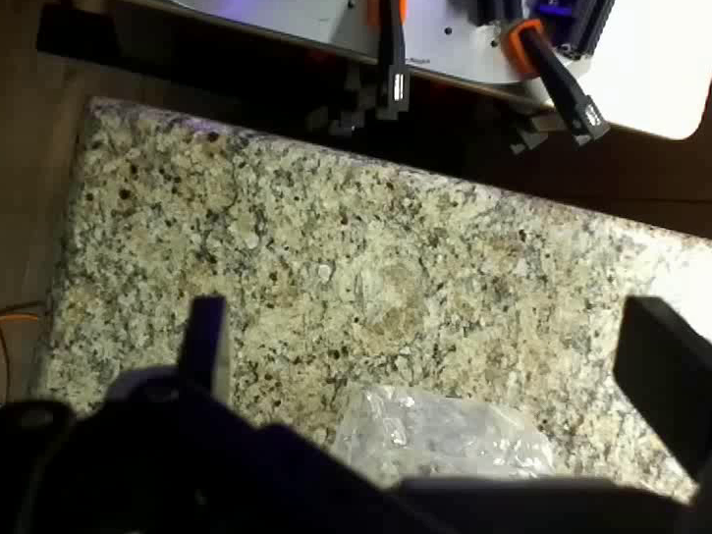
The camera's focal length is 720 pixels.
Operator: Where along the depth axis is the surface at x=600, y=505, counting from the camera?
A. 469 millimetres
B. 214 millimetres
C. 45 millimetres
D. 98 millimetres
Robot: D. 98 millimetres
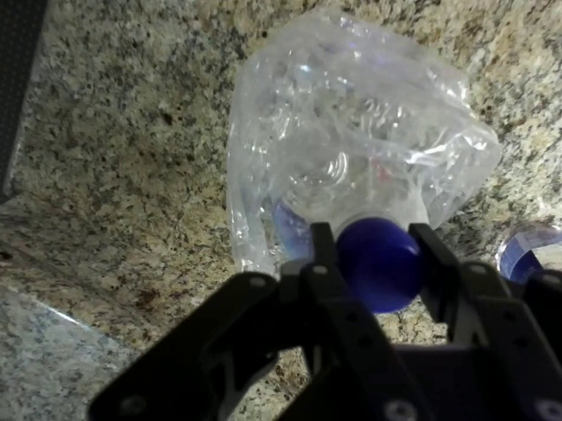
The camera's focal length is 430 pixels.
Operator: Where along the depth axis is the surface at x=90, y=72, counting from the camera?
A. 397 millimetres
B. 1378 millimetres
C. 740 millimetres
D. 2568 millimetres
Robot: A. 397 millimetres
